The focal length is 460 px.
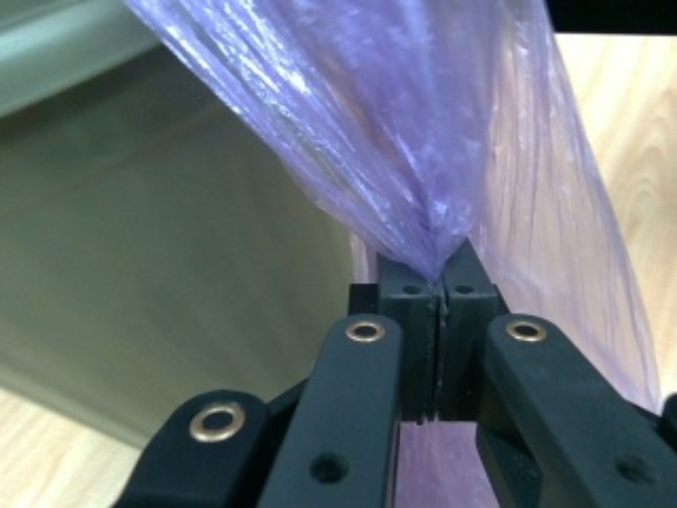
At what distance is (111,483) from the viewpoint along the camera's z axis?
0.243 m

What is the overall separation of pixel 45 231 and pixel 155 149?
0.111 feet

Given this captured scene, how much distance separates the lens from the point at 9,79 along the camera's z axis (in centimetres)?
8.8

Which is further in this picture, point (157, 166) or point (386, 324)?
point (157, 166)

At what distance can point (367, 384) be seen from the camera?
6.2cm

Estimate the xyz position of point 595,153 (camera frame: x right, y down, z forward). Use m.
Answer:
(0.188, -0.073, 0.318)

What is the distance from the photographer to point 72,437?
26.9cm

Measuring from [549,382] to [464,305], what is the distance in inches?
0.93

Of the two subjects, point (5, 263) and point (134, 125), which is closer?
point (134, 125)

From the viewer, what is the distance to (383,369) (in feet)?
0.213

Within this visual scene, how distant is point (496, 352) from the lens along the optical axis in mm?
70

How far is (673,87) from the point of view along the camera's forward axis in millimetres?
345

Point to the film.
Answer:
(409, 128)

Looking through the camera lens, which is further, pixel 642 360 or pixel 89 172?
pixel 642 360

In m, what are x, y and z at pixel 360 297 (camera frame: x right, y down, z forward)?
(0.005, 0.009, 0.095)

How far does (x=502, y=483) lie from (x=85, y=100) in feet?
0.322

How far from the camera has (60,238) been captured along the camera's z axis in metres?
0.117

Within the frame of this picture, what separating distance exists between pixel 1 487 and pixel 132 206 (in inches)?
9.02

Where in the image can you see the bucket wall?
(123,244)
